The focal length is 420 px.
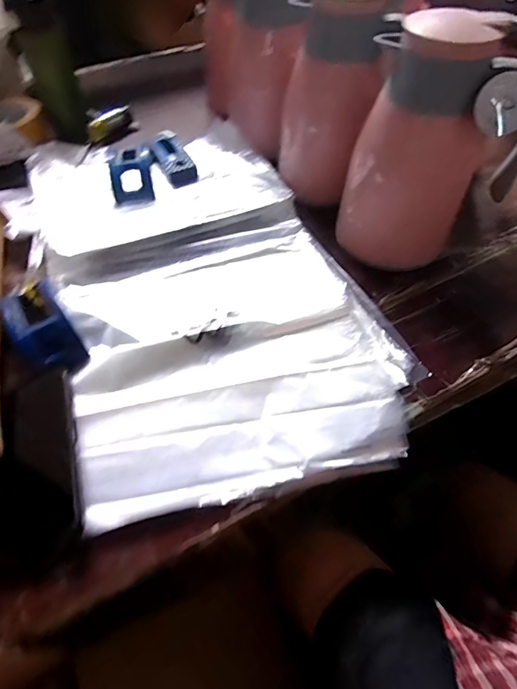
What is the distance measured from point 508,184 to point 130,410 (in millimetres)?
466

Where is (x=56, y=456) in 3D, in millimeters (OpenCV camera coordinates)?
(-209, 115, 435)

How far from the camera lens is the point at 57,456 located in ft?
1.430

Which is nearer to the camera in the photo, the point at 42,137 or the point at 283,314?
the point at 283,314

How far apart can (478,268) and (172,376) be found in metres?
0.396

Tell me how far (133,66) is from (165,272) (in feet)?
2.198

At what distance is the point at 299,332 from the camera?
46.4cm

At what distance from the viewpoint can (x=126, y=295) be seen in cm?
49.3

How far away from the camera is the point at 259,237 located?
1.818 feet

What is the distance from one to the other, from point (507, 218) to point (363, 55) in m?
0.298

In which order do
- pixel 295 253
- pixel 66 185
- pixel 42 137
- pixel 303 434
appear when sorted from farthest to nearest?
1. pixel 42 137
2. pixel 66 185
3. pixel 295 253
4. pixel 303 434

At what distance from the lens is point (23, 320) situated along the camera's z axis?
439 millimetres

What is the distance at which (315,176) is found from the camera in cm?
61.1

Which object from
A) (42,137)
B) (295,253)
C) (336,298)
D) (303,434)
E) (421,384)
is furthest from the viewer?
(42,137)

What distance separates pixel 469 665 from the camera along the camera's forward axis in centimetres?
39.2

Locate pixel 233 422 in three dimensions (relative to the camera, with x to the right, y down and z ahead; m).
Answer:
(-0.025, 0.075, 0.411)

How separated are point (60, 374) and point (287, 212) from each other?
14.16 inches

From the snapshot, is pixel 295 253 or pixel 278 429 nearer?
pixel 278 429

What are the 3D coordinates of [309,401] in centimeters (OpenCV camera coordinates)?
(5.0, 5.6, 42.4)

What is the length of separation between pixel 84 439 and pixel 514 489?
1.780ft

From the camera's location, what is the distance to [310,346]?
1.494 ft

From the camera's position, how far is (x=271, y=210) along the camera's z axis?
1.878ft

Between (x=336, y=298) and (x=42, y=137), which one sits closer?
(x=336, y=298)
